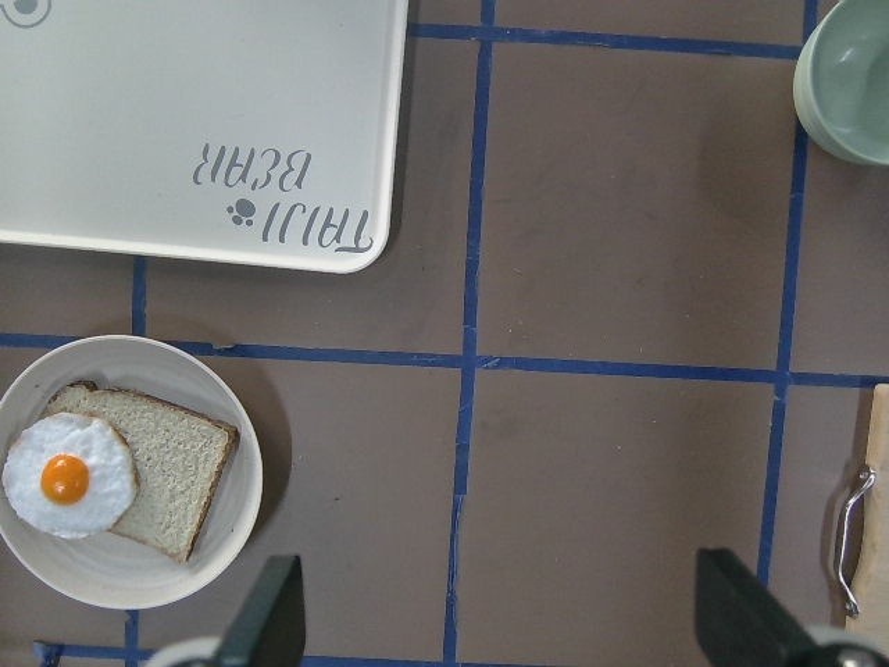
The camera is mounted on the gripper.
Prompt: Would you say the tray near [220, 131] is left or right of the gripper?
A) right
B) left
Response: B)

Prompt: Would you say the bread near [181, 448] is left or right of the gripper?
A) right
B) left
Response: B)

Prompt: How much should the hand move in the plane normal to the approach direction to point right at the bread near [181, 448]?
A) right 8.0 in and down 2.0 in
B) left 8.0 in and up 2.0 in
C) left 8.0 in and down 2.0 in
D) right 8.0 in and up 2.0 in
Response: C)

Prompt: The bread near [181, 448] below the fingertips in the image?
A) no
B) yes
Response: A)

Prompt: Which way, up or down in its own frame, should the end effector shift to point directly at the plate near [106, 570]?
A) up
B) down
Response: B)

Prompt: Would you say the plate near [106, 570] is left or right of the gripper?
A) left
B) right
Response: A)

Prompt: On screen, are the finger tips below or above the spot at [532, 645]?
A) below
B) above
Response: B)

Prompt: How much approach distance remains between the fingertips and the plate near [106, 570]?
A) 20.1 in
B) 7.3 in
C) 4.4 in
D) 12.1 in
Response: D)

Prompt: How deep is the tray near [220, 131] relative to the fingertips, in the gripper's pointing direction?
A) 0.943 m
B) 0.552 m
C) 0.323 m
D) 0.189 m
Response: C)

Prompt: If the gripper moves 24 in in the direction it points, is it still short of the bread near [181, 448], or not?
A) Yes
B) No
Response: B)

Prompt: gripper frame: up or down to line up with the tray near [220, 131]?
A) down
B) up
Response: B)

